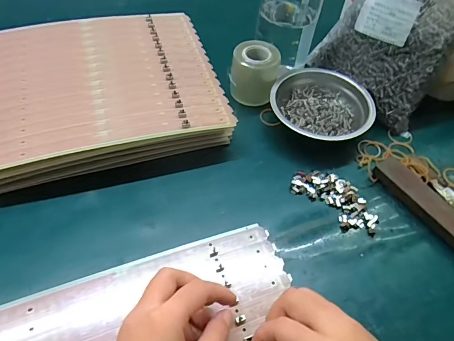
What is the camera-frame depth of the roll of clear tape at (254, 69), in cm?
49.5
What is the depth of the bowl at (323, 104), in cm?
48.7
